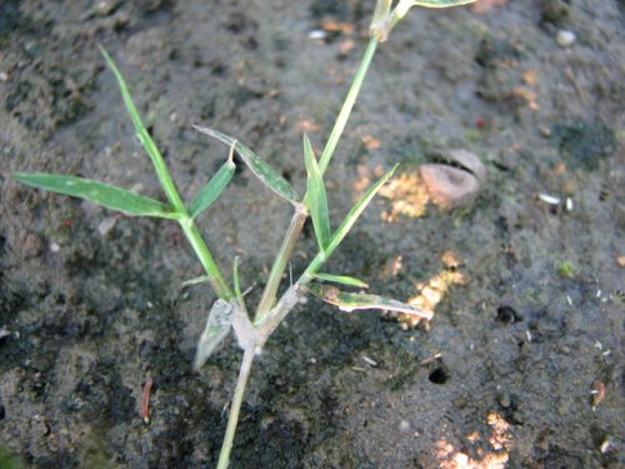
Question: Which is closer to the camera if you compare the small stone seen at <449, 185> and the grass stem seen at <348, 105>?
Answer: Closer: the grass stem

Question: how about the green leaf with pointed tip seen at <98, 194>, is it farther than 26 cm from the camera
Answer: No.

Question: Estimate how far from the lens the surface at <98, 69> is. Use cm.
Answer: 19.0 cm or so.

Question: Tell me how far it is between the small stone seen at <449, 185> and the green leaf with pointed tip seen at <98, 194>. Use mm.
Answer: Somewhere around 70 mm.

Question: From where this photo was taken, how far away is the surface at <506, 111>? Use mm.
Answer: 192 mm.

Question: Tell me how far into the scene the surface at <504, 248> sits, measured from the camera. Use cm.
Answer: I'd say 17.6 cm.

